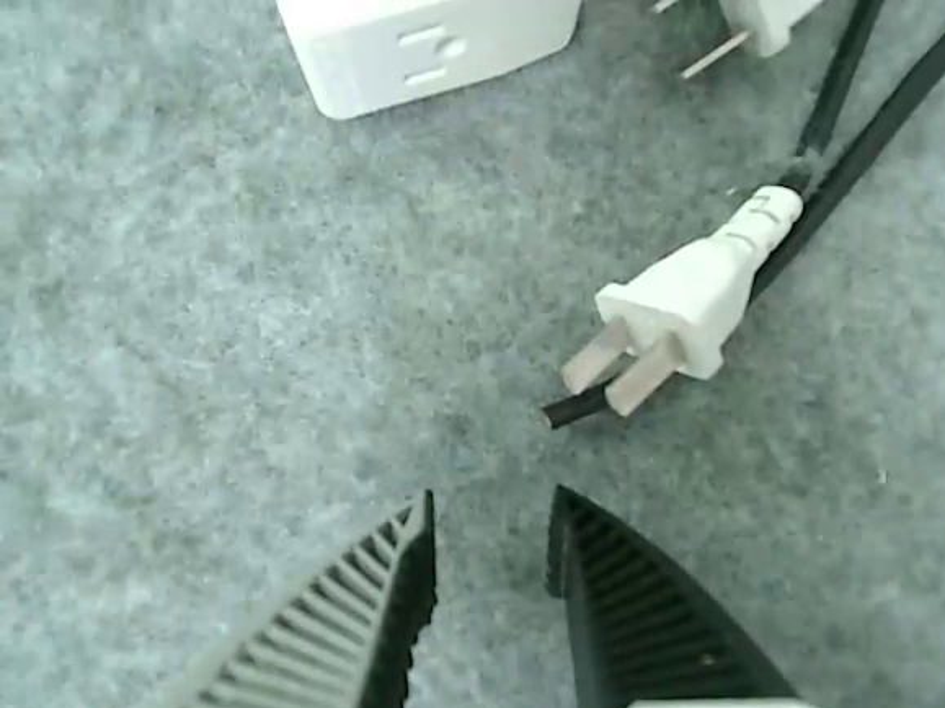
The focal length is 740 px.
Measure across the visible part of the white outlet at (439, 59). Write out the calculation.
Actual span: about 4.0 cm
Edges: (297, 59), (539, 59)
Span in the image = 539 - 297 = 242 px
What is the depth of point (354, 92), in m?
0.116
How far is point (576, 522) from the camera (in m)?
0.106
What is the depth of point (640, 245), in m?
0.124
